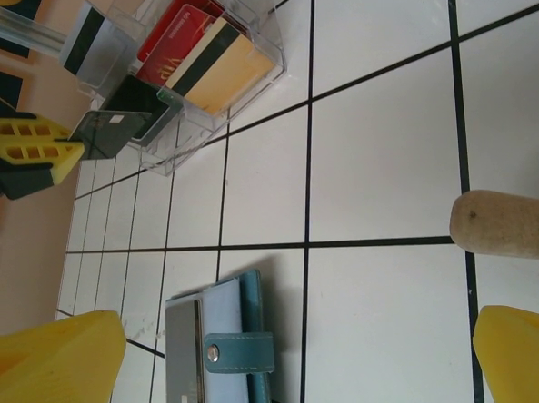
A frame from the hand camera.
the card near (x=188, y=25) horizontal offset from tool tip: left by 77 mm
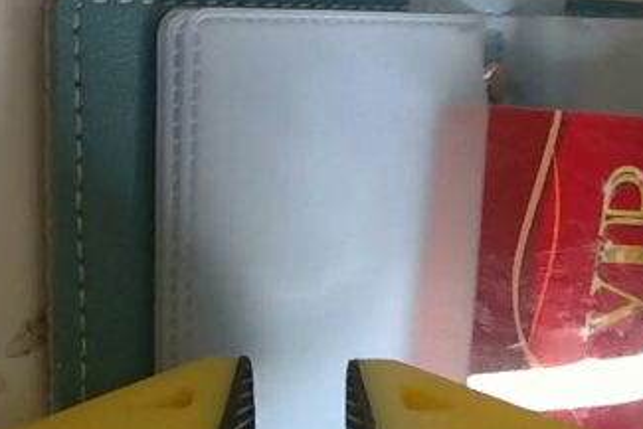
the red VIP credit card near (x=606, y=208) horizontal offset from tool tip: right by 49 mm
